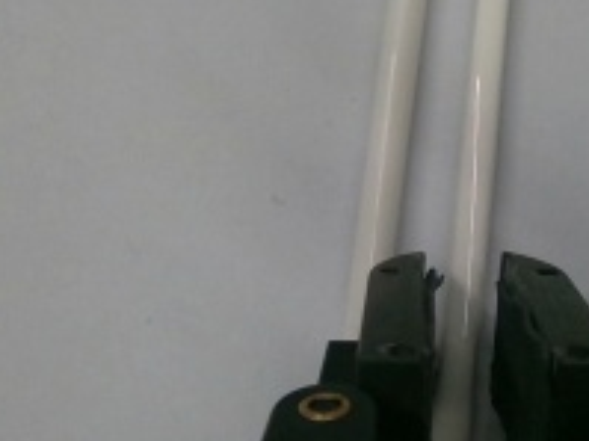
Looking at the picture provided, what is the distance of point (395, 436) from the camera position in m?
0.067

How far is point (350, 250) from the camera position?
0.117 metres

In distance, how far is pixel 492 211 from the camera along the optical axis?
0.379 ft

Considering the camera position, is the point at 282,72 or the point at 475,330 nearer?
the point at 475,330

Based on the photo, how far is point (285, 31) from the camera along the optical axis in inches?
5.58

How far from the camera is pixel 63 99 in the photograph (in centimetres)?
14.3

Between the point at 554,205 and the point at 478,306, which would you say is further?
the point at 554,205

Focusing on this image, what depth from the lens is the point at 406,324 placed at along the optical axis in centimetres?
7.6

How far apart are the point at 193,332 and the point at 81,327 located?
0.067 ft

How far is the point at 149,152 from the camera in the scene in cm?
13.4

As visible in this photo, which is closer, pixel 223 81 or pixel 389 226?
pixel 389 226

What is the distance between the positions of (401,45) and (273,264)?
5.4cm

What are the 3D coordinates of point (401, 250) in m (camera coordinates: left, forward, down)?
(-0.017, 0.103, 0.005)

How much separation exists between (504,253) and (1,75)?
113 mm

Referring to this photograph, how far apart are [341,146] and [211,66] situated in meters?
0.034

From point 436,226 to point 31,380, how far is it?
0.075 m

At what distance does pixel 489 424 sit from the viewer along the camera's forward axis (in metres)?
0.084

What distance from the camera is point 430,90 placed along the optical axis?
0.129 m

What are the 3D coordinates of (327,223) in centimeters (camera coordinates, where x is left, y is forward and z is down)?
(-0.6, 12.0, 0.1)

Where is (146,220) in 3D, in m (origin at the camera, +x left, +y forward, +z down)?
(0.027, 0.128, 0.000)

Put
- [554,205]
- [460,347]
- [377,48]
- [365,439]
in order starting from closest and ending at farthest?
[365,439] → [460,347] → [554,205] → [377,48]

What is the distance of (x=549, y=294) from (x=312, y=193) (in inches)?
2.20

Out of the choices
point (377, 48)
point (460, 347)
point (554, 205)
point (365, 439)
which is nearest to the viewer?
point (365, 439)
